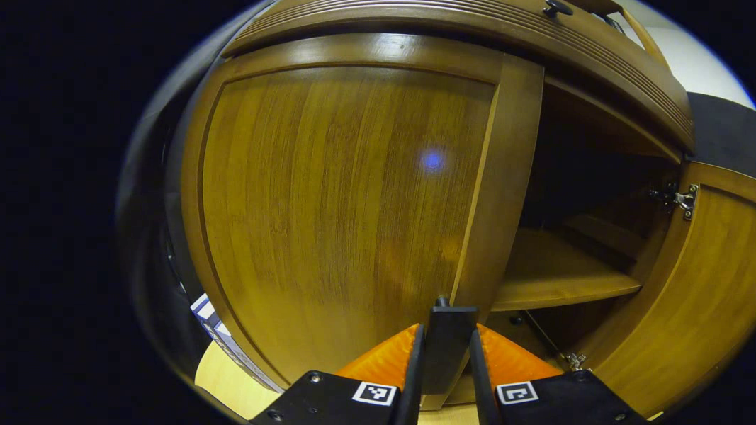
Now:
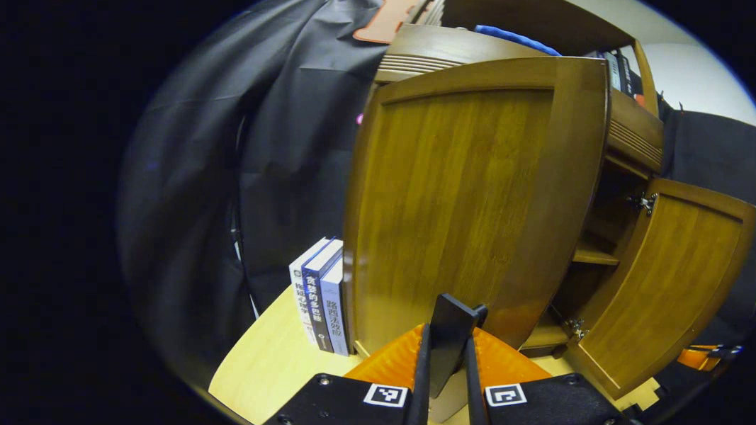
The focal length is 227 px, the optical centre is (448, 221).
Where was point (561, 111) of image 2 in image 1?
moved
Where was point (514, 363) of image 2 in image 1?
on the gripper
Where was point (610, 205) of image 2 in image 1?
[623, 202]
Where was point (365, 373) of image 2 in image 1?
on the gripper
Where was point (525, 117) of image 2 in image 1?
moved
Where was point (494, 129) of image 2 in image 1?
moved
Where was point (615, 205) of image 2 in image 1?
[631, 202]
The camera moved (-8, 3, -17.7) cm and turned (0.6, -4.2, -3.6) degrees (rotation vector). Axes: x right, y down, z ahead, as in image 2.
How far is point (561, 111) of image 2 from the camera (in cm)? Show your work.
Match in image 1: it moved, so can't triangulate
Estimated depth ≈ 9.7 cm
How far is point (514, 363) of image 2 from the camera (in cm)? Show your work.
Match in image 1: it moves with the camera, so can't triangulate
Estimated depth ≈ 8.4 cm
